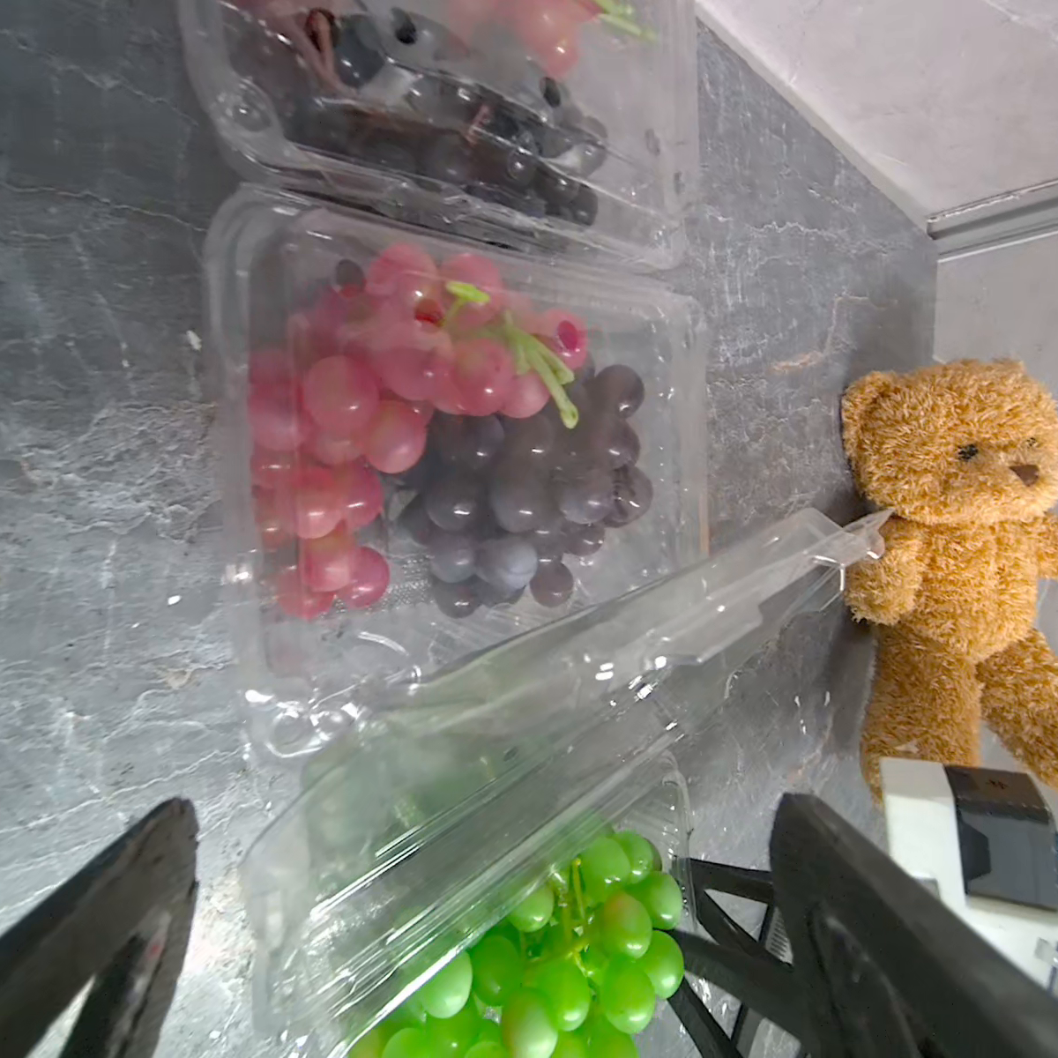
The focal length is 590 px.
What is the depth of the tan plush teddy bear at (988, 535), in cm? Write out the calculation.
Real span ≈ 26.3 cm
Edge pixels: (971, 361), (1009, 748)
Span in the image = √((1009 - 971)² + (748 - 361)²) = 389 px
Distance = focal length · real span / span in the image = 590 · 26.3 / 389 = 39.9 cm
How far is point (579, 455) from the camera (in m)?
0.188
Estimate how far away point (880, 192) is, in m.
0.472
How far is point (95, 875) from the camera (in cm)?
7.5
